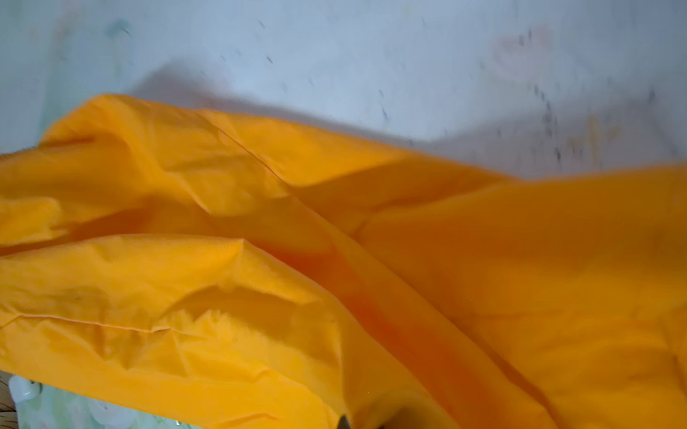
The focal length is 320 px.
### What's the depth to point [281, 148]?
around 26.5 centimeters

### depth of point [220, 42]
around 33.3 centimeters

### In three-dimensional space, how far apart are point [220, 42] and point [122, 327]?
around 25.7 centimeters

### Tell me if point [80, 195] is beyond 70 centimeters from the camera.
no

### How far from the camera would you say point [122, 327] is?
around 23.4 centimeters

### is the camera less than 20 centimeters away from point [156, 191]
no

